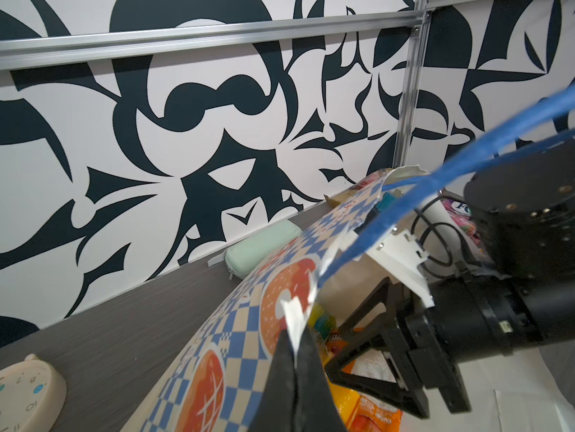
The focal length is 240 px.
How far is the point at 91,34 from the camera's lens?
13.54 inches

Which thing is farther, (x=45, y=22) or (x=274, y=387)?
(x=45, y=22)

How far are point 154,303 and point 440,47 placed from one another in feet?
3.02

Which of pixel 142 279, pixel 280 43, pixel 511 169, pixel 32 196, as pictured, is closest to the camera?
pixel 511 169

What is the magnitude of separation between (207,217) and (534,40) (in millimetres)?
808

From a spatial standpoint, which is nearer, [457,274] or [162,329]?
[457,274]

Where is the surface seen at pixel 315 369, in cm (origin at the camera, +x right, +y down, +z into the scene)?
(0.8, 4.2, 7.2)

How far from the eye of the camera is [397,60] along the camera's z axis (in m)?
0.69

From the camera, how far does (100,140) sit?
420 mm

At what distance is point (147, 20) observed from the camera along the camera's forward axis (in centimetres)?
38.2

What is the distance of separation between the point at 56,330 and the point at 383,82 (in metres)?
0.94

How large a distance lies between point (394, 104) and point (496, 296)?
0.74 meters

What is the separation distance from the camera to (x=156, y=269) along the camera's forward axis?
56.4cm

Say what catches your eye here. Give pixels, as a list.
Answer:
- checkered wall (238,337)

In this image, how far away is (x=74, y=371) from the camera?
0.40m

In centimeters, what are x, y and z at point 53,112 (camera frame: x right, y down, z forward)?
(-36.2, -15.0, 37.5)

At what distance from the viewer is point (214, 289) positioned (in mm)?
496

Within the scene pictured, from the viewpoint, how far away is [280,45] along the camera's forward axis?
1.659 ft
